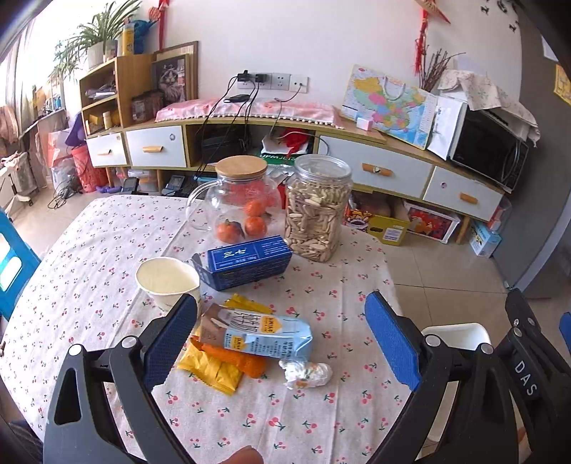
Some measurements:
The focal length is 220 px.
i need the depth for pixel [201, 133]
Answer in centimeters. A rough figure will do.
About 85 cm.
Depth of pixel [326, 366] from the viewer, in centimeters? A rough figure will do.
About 22 cm.
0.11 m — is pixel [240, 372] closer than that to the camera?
No.
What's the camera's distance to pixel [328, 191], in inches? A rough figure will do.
About 12 in.
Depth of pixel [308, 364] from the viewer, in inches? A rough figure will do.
About 8 in.
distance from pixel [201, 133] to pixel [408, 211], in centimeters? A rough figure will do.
About 101 cm.
